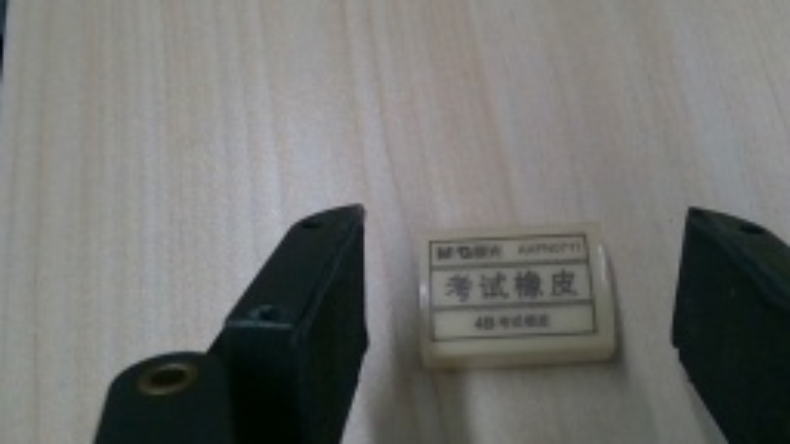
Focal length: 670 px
For my lab report, what is the width of the labelled eraser?
A) 2.0 centimetres
B) 3.2 centimetres
C) 5.0 centimetres
B
Range to the labelled eraser?
A) 7.5 centimetres
B) 11.2 centimetres
B
